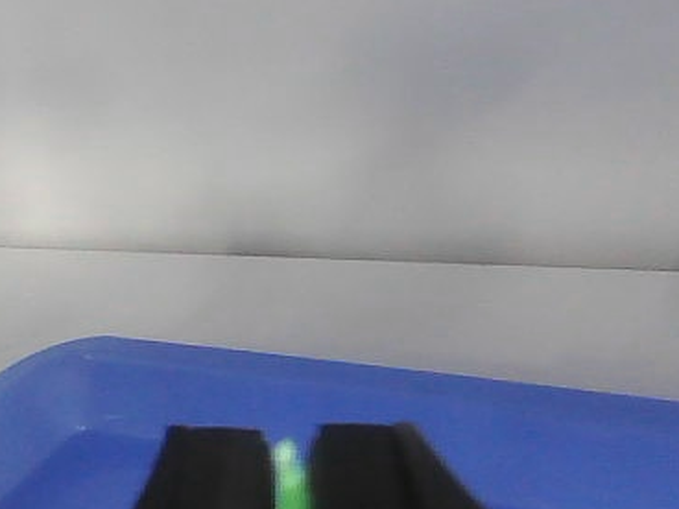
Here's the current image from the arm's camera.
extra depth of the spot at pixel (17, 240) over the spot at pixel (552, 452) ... 289 millimeters
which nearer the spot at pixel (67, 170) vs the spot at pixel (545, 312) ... The spot at pixel (545, 312)
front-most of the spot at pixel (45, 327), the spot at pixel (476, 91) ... The spot at pixel (476, 91)
